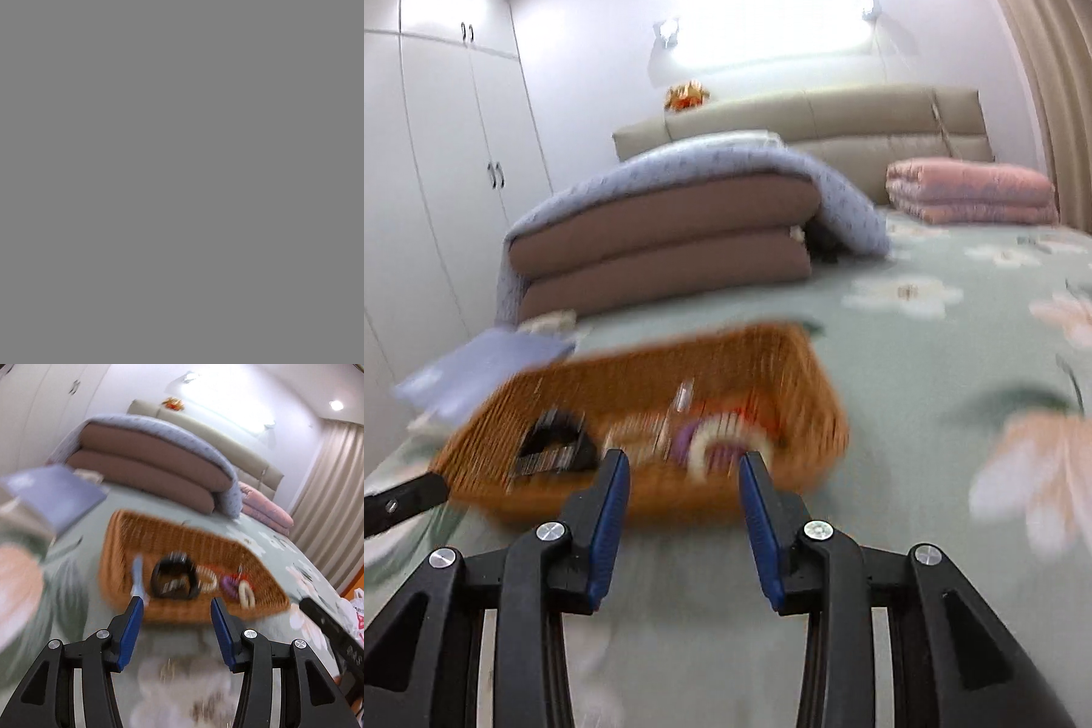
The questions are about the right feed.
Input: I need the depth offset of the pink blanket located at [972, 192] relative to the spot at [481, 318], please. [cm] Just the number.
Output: -36
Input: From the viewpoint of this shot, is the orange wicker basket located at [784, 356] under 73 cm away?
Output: Yes.
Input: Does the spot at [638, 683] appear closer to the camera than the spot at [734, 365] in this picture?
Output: Yes.
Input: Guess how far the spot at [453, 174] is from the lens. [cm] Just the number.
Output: 110
